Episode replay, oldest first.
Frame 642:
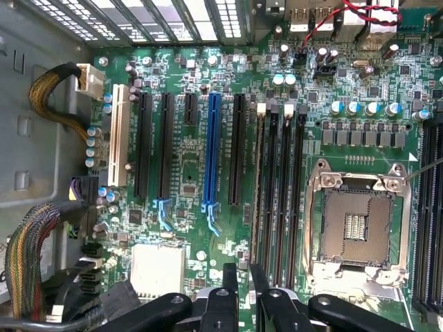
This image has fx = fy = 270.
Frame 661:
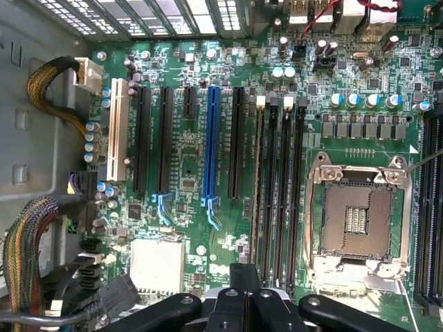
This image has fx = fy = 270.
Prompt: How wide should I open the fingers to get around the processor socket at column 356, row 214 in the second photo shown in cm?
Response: 7.8 cm.

